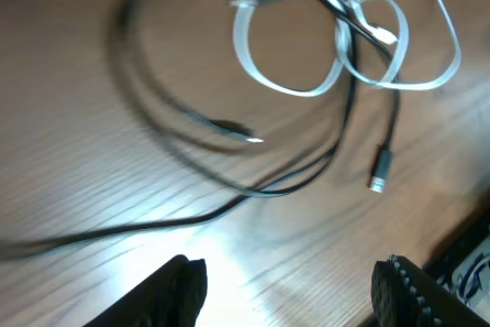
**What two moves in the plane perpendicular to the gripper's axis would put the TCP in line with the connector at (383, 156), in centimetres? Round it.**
right: 9 cm; down: 8 cm

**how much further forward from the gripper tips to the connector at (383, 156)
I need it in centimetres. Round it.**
23 cm

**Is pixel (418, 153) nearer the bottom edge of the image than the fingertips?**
no

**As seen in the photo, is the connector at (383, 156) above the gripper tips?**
yes

